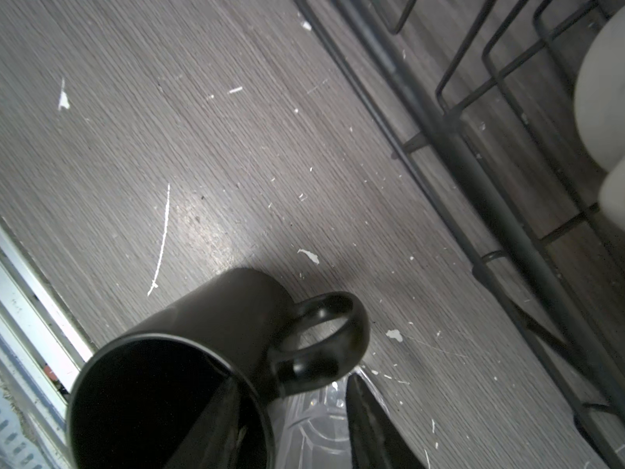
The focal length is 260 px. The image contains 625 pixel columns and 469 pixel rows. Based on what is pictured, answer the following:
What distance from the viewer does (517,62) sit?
0.453 ft

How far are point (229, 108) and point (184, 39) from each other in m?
0.051

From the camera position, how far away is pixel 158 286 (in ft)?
0.613

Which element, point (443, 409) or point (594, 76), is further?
point (443, 409)

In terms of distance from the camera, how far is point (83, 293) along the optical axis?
7.55 inches

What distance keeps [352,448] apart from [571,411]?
0.178m

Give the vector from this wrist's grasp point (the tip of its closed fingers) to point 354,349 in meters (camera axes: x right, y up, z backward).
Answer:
(0.024, 0.009, -0.011)

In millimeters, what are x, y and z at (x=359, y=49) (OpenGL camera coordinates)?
(28, 105, -163)

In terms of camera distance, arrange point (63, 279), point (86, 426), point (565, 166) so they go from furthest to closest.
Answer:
point (63, 279) > point (565, 166) > point (86, 426)

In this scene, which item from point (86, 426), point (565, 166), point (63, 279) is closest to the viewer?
point (86, 426)

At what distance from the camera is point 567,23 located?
13.6 centimetres

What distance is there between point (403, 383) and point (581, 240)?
0.134 metres

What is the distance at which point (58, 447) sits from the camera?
0.662 ft

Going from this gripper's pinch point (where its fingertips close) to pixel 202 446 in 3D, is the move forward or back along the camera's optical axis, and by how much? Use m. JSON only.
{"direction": "back", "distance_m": 0.033}

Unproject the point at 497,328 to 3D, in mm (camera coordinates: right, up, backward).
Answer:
(116, -56, -175)

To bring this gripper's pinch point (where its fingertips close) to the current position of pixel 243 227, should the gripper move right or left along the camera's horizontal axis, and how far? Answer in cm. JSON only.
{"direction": "left", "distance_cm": 4.0}

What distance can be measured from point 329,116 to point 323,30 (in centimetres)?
4.7

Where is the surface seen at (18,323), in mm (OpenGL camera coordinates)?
(-238, -67, -195)

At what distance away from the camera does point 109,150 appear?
179 mm

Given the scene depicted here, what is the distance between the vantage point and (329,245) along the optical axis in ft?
0.578

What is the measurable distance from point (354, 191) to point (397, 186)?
0.026m

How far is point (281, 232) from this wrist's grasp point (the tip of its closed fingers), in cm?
10.0

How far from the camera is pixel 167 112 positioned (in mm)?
174

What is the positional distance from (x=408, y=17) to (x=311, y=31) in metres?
0.057

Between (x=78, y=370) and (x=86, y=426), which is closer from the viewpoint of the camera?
(x=86, y=426)

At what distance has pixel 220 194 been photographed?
17.7cm
